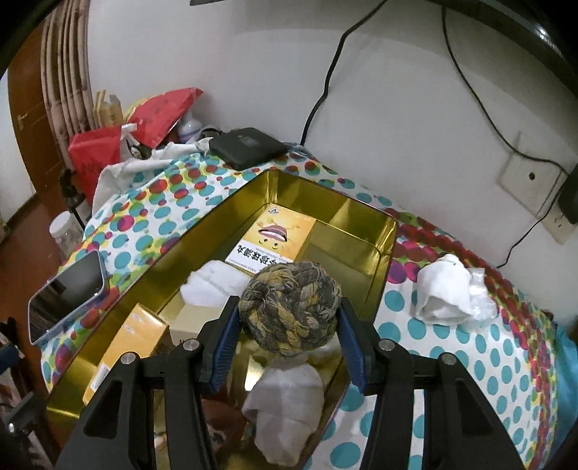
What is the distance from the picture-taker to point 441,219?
28.3cm

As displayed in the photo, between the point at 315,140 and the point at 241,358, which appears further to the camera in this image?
the point at 315,140

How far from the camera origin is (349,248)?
23.9 cm

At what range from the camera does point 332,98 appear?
0.922ft

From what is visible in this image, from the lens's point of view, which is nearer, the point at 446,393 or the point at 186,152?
the point at 446,393

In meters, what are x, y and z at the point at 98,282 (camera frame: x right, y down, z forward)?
(-0.201, 0.038, 0.169)

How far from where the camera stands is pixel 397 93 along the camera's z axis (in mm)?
219

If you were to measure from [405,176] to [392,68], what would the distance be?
0.534ft

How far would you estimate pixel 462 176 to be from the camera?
22.5 centimetres

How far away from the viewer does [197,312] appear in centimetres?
13.2

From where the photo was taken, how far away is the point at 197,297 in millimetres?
143

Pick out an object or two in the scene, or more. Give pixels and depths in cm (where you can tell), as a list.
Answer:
- white rolled cloth (213, 285): 14.8 cm
- black box (245, 146): 34.3 cm
- grey rolled cloth (285, 408): 10.4 cm
- clear plastic bag (482, 299)
- open gold tin (335, 220): 24.8 cm

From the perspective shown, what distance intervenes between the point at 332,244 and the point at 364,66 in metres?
0.253

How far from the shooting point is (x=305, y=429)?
0.094m

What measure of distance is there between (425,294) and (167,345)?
0.216 metres

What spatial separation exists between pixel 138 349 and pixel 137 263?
0.133m

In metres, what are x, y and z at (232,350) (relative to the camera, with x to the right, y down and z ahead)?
(-0.025, 0.047, 0.090)

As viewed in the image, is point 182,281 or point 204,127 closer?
point 182,281
